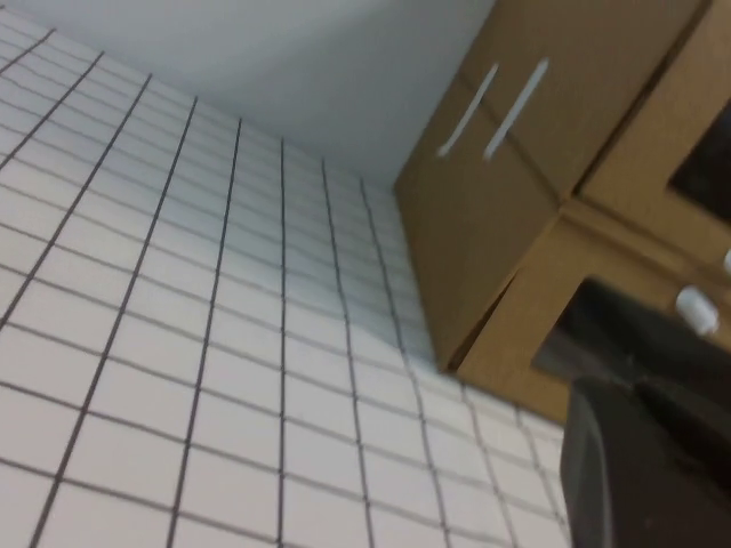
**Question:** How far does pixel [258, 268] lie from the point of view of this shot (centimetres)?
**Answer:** 49.9

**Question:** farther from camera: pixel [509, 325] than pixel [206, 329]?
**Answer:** yes

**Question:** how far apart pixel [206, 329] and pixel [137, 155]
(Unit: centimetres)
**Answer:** 20.9

